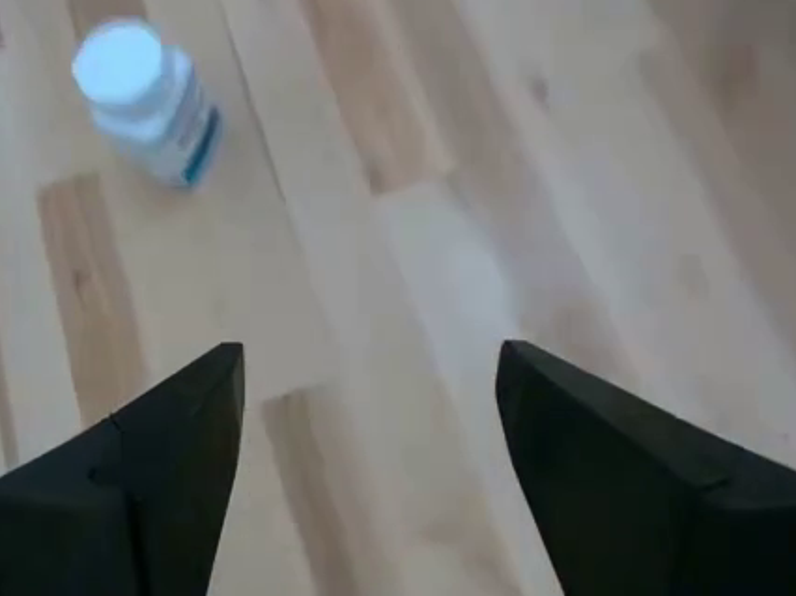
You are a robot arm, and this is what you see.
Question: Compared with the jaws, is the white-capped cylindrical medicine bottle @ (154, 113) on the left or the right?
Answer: left

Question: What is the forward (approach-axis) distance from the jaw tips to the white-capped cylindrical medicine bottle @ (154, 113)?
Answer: about 179 millimetres

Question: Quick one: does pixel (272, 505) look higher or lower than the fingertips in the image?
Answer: lower

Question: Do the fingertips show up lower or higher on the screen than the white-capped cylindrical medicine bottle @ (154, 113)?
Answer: lower

